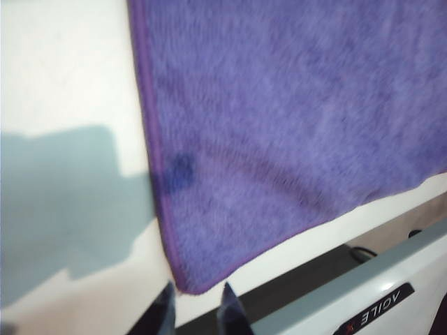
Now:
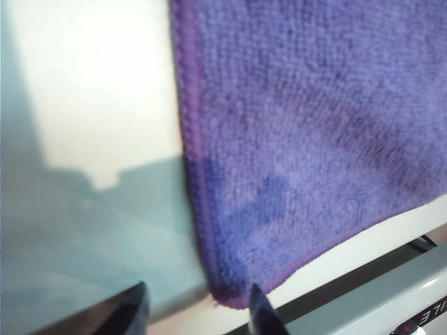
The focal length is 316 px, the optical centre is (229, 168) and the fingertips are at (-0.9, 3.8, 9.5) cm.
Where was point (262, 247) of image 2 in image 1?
[210, 250]
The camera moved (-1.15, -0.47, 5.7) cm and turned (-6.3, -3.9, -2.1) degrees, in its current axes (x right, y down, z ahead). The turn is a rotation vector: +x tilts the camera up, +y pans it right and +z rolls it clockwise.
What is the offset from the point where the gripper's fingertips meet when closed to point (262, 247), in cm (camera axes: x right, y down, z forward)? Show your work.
Same point in image 1: (210, 250)
Lens distortion: small
Without the rotation = (210, 250) rotated by (6.3, 3.9, 2.1) degrees = (229, 213)
Disparity in y = 213 − 247 = -34 px
Pixels from centre = 213 − 168 = 45 px
Depth = (focal length × move down − pixels from centre × move ahead) / disparity = (316 × (-0.47) − 45 × 5.7) / (-34) = (-148.52 − 256.5) / (-34) = -405.02 / (-34) = 11.9 cm
Right of the camera = (x − centre x) × depth / focal length = (262 − 229) × 11.9 / 316 = 1.2 cm
Down from the camera = (y − centre y) × depth / focal length = (247 − 168) × 11.9 / 316 = 3.0 cm
Offset = (right, down, depth) − fingertips = (1.2, 3.0, 11.9) − (-0.9, 3.8, 9.5) = (2.1, -0.8, 2.4) cm
Between the fingers? no
